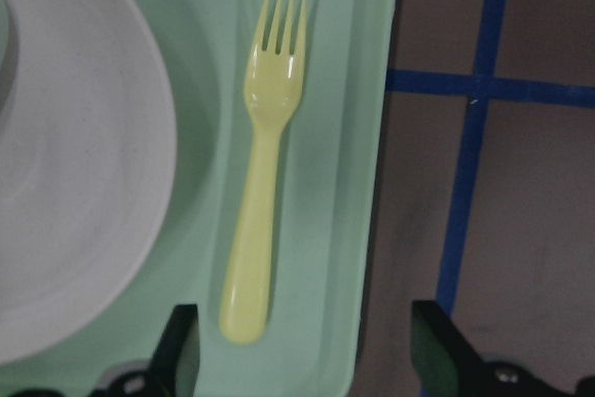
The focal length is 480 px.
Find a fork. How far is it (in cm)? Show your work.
Position in the image: (276, 60)
Endpoints: (239, 344), (280, 28)
Span in the image = √((280 - 239)² + (344 - 28)²) = 319 px
Actual span ≈ 14.5 cm
Distance = focal length × actual span / span in the image = 480 × 14.5 / 319 = 21.8 cm
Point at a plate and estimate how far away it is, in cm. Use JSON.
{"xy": [77, 163], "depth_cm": 21.5}
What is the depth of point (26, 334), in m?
0.218
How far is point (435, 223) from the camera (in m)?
0.225
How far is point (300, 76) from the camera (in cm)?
21.0
